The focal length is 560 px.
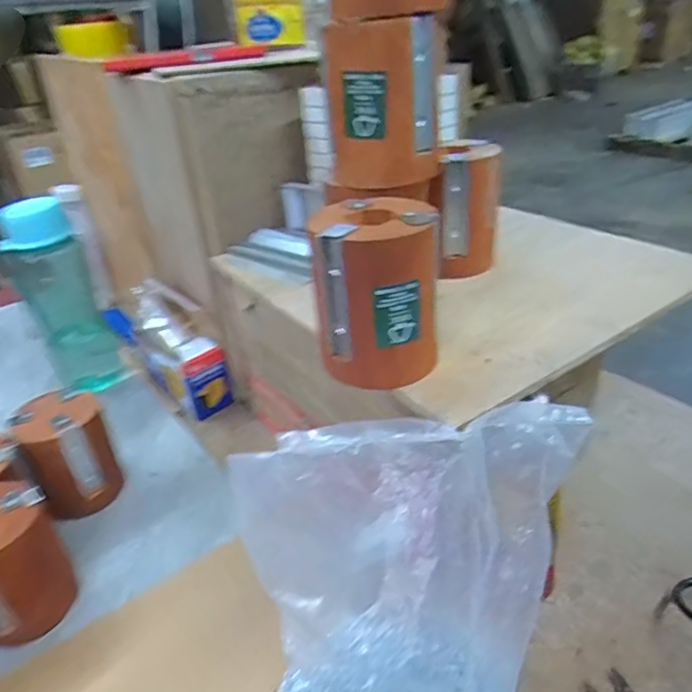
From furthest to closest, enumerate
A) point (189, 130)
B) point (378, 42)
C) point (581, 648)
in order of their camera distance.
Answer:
1. point (189, 130)
2. point (581, 648)
3. point (378, 42)

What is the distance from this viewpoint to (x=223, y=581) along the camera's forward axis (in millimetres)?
462

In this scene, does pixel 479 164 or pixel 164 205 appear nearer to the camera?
pixel 479 164

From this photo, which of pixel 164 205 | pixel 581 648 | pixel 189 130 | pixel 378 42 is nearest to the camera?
pixel 378 42

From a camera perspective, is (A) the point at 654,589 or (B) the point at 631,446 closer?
(A) the point at 654,589

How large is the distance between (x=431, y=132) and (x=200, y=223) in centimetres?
28.2

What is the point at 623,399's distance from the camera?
634mm

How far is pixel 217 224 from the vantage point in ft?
1.872

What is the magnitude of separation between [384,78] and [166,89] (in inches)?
9.90

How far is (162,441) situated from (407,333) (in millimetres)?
406

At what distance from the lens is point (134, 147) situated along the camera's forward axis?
0.620 meters

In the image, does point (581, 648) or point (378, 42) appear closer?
point (378, 42)

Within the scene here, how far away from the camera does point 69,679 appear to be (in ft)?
1.343

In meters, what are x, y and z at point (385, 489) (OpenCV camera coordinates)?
(0.022, 0.078, 0.304)

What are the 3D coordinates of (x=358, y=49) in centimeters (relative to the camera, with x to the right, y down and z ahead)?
(0.8, -18.4, 34.6)

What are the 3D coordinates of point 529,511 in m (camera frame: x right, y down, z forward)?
(0.106, 0.096, 0.322)

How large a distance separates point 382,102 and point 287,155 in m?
0.250

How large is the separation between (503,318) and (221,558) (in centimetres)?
30.2

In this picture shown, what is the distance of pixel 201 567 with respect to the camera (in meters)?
0.465

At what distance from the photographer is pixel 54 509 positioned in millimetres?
510

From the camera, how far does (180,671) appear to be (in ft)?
1.410

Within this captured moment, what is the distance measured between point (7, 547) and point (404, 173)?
0.380m

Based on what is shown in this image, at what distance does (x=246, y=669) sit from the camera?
0.434 metres
